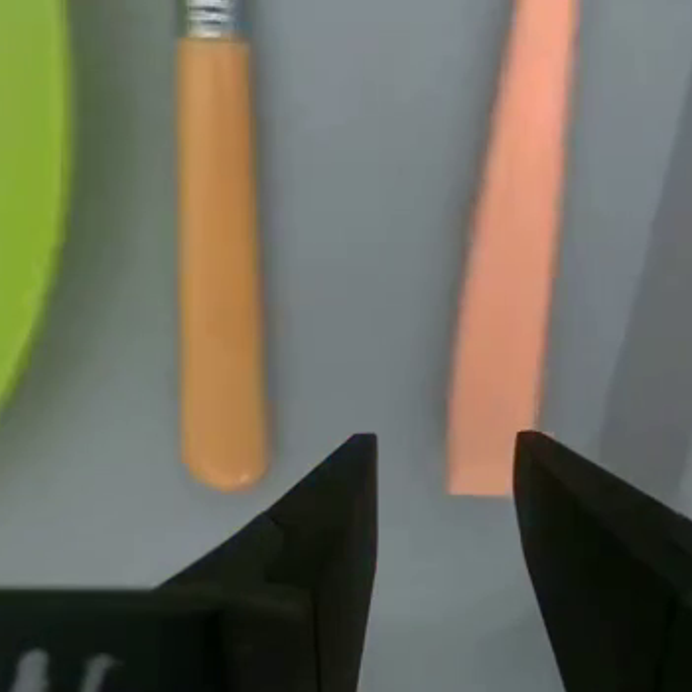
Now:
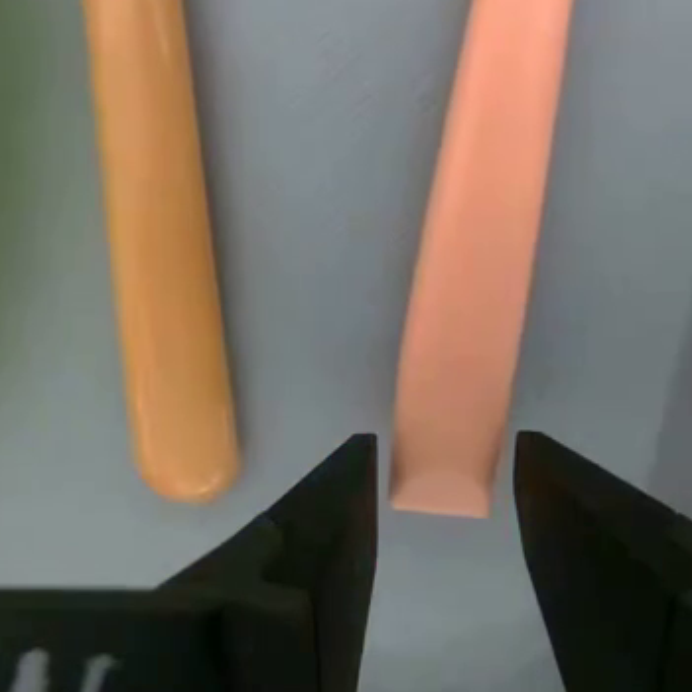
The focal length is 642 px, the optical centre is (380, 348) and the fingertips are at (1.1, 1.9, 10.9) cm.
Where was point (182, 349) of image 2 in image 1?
[230, 365]
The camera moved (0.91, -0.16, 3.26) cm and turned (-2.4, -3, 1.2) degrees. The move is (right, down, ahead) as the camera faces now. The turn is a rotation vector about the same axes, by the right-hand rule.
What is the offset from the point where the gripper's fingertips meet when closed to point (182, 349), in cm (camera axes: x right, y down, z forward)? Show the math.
Match in image 1: (230, 365)
Lens distortion: small
Without the rotation = (230, 365) rotated by (2.4, 3, -1.2) degrees = (265, 341)
Parallax in x = 265 - 182 = 83 px
Pixels from centre = 265 - 380 = -115 px
Depth = (focal length · move right - pixels from centre · move ahead) / parallax = (642 · 0.91 - (-115) · 3.26) / 83 = (584.22 - (-374.9)) / 83 = 959.12 / 83 = 11.6 cm
Right of the camera = (x - centre x) · depth / focal length = (182 - 380) · 11.6 / 642 = -3.6 cm
Down from the camera = (y - centre y) · depth / focal length = (349 - 348) · 11.6 / 642 = 0.0 cm
From the fingertips = (right, down, depth) - fingertips = (-3.6, 0.0, 11.6) - (1.1, 1.9, 10.9) = (-4.7, -1.9, 0.7) cm
Is that point where the fingertips would close? maybe
